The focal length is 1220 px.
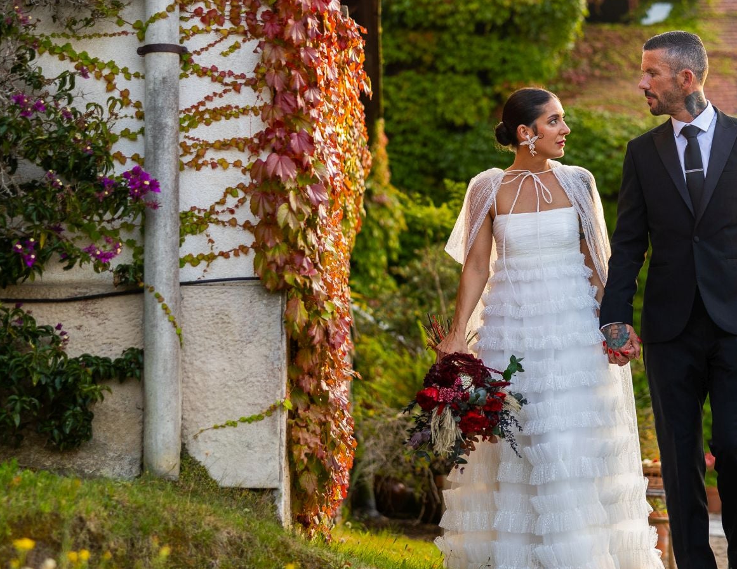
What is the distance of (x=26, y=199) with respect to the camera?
5.15 metres

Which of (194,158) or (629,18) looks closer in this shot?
(194,158)

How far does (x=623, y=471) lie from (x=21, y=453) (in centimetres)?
265

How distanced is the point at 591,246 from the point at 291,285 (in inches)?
56.8

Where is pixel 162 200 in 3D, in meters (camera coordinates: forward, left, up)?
(5.28, 0.89, 0.36)

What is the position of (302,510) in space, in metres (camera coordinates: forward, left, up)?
(5.72, 0.31, -1.05)

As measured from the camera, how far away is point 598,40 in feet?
66.5

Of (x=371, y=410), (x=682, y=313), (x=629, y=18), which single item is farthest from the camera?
(x=629, y=18)

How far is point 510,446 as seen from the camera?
18.3ft

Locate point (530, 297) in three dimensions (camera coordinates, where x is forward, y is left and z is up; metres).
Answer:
(5.67, -0.75, -0.06)

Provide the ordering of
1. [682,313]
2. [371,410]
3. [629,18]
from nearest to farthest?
[682,313]
[371,410]
[629,18]

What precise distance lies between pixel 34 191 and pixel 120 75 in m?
0.67

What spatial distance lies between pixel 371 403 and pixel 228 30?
4169mm

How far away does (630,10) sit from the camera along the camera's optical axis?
21086 millimetres

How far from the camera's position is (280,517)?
5.31 m

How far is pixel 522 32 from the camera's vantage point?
16.7 metres

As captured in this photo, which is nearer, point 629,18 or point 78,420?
point 78,420

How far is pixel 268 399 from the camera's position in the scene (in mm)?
5353

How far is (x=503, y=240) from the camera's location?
18.9 feet

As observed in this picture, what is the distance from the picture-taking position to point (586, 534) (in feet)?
17.6

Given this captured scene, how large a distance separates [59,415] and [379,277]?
680 centimetres

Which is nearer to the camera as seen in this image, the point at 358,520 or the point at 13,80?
the point at 13,80

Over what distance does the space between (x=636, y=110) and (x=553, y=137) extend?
1246cm
